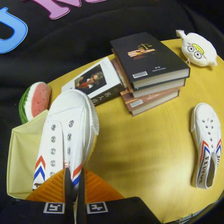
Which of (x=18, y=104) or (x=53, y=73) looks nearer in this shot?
(x=53, y=73)

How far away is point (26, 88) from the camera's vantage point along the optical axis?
775 mm

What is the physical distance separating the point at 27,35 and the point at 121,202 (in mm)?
819

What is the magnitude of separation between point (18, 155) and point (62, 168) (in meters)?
0.329

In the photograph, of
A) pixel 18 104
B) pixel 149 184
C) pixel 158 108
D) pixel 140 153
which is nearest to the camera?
pixel 149 184

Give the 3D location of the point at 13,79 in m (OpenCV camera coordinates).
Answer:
(-0.676, -0.295, 0.654)

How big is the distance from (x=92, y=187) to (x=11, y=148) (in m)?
0.384

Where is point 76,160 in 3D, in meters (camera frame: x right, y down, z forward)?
(-0.036, 0.060, 0.121)

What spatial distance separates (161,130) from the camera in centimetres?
33.8

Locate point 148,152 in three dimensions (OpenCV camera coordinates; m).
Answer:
(0.107, 0.123, 0.319)

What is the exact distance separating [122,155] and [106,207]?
0.966 feet

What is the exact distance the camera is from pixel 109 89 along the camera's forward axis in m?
0.382

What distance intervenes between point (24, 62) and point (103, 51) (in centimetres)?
50.9

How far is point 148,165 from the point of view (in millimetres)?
300

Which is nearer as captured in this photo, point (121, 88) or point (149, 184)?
point (149, 184)

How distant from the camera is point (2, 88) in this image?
683mm

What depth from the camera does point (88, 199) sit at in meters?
0.072

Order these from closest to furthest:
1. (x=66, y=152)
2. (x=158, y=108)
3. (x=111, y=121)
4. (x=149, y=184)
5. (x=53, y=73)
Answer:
(x=66, y=152) → (x=149, y=184) → (x=158, y=108) → (x=111, y=121) → (x=53, y=73)

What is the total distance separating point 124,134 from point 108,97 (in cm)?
14.9

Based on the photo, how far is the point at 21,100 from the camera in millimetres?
495

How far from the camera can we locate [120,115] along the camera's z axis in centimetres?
41.1

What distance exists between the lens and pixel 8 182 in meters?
0.229

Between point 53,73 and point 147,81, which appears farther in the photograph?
point 53,73
